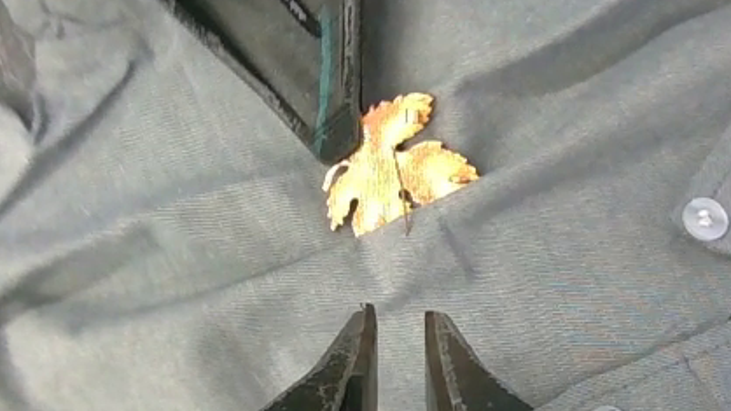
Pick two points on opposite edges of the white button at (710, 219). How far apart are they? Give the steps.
Real span ≈ 1.3 cm
Endpoints: (682, 219), (728, 219)
Apparent span = 728 - 682 = 46 px
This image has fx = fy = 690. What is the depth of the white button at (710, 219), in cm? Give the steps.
Depth = focal length · real span / apparent span = 690 · 1.3 / 46 = 19.5 cm
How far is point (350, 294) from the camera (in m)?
0.200
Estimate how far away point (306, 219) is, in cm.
20.8
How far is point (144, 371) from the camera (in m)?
0.206
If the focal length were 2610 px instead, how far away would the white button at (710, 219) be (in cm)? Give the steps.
Depth = focal length · real span / apparent span = 2610 · 1.3 / 46 = 73.8 cm
